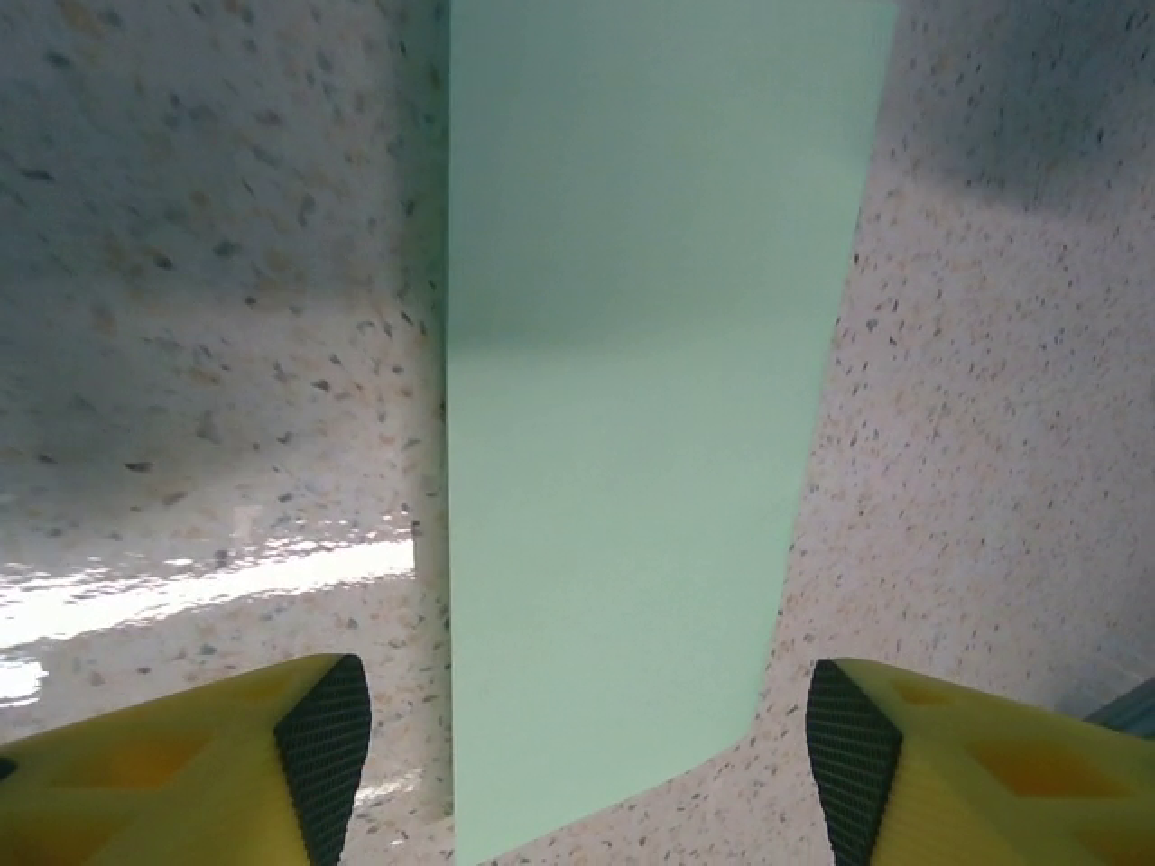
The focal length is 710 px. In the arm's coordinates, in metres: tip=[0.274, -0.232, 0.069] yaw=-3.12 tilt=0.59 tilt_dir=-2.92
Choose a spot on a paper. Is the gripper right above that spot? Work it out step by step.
Paper: at (659, 157)
Spot straight below the gripper: (424, 514)
Offset right in the picture ≈ 0.055 m
Offset up in the picture ≈ 0.066 m
Picture right, in the arm's axes = (cos(yaw), sin(yaw)) = (cos(-3.12), sin(-3.12)) = (-1.000, -0.022)
Picture up, in the arm's axes = (-sin(yaw), cos(yaw)) = (0.022, -1.000)
Move = offset right * picture right + offset up * picture up = 0.055 * (-1.000, -0.022) + 0.066 * (0.022, -1.000) = (-0.054, -0.067) m
Target = tip + move = (0.274, -0.232) + (-0.054, -0.067) = (0.220, -0.299) m
Distance to move = sqrt((-0.054)^2 + (-0.067)^2) = 0.086 m
Lined up (within 0.02 m)? 0.086 >= 0.02, so no
